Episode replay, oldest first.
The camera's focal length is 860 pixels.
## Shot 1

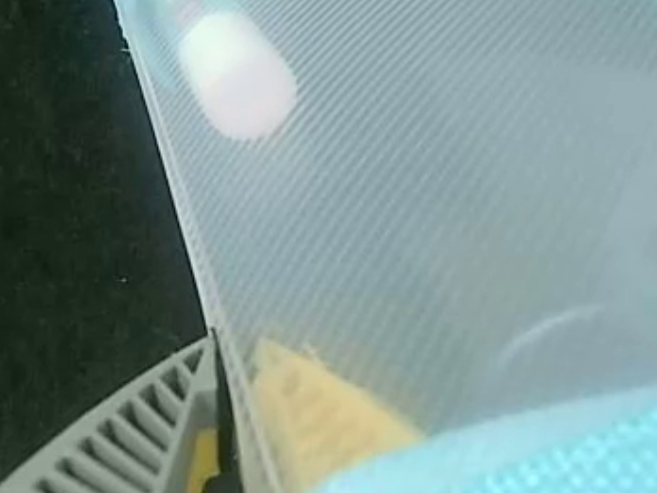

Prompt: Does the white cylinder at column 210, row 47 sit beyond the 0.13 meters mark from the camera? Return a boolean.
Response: true

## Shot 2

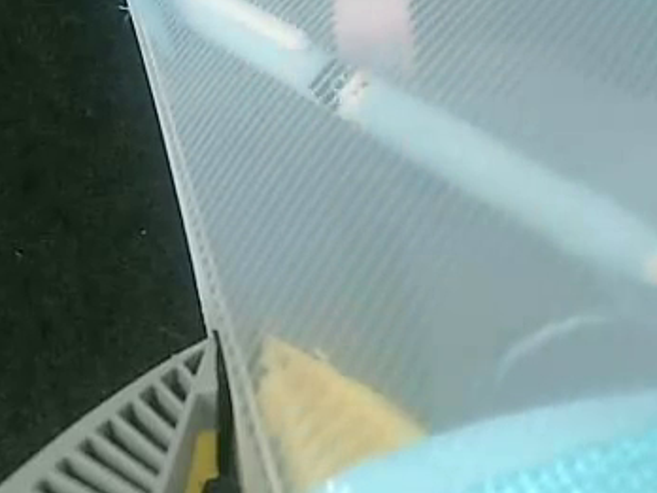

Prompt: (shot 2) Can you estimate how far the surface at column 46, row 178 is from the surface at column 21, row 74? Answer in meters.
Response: About 0.040 meters apart.

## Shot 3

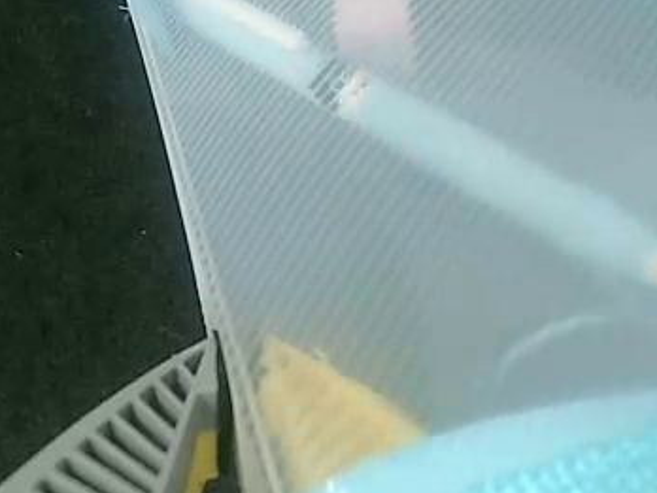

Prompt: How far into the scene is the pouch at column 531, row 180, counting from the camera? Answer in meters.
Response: The pouch at column 531, row 180 sits about 0.183 meters away.

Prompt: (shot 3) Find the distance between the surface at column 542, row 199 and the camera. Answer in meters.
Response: It's roughly 0.180 meters from the lens.

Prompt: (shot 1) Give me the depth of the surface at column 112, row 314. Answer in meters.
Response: I'd say 0.212 meters.

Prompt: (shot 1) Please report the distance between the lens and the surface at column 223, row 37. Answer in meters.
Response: Maybe 0.214 meters.

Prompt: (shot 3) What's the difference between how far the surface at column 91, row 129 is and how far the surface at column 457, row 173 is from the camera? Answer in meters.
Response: Roughly 0.126 meters.

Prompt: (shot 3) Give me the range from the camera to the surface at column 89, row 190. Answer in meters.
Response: Around 0.309 meters.

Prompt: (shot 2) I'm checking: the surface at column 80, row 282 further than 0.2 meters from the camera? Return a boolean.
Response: true

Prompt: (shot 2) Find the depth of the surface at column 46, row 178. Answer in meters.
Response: 0.311 meters or so.

